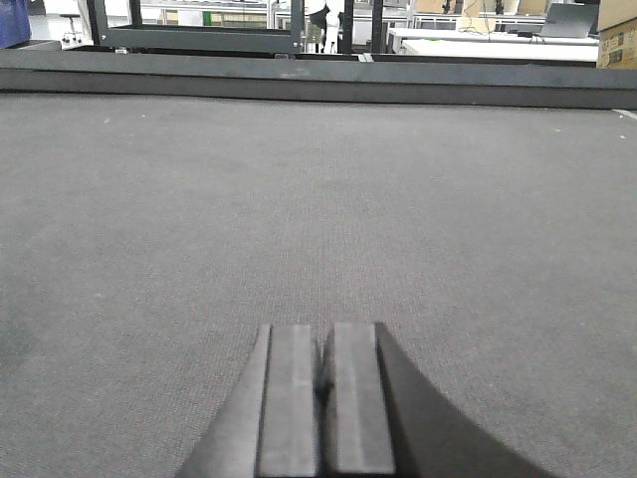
The spot at column 80, row 234 or the spot at column 345, row 383, farther from camera?
(a) the spot at column 80, row 234 (b) the spot at column 345, row 383

(a) the spot at column 80, row 234

The spot at column 424, row 391 or the spot at column 509, row 193, farther from camera?
(a) the spot at column 424, row 391 (b) the spot at column 509, row 193

(b) the spot at column 509, row 193

The spot at column 446, row 138 or the spot at column 52, row 461, farther from camera?
(a) the spot at column 446, row 138 (b) the spot at column 52, row 461

(a) the spot at column 446, row 138

Depth estimate for the spot at column 354, row 413, please.
(a) 4 centimetres (b) 8 centimetres (c) 2 centimetres

(b) 8 centimetres

Straight-line distance, the spot at column 52, row 461 to the spot at column 509, row 193?
(a) 99 centimetres (b) 50 centimetres (c) 394 centimetres (d) 198 centimetres

(b) 50 centimetres

Say how far the spot at column 80, row 234 is from the spot at column 345, row 383.
(a) 43 centimetres (b) 25 centimetres

(a) 43 centimetres

